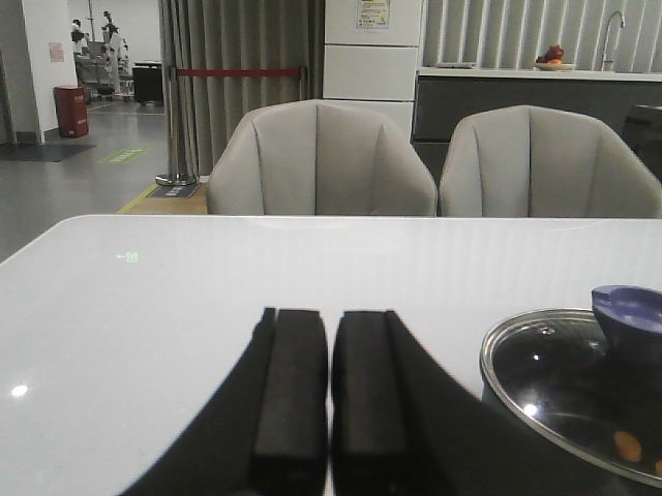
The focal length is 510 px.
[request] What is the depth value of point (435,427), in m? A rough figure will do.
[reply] Estimated at 0.07 meters.
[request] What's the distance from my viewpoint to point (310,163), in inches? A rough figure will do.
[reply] I'd estimate 46 inches.
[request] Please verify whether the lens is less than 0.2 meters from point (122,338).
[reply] No.
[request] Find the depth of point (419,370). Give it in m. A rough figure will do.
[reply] 0.09 meters, roughly.
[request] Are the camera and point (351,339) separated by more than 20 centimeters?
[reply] No.
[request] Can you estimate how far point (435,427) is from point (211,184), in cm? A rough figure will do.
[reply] I'd say 99 centimeters.
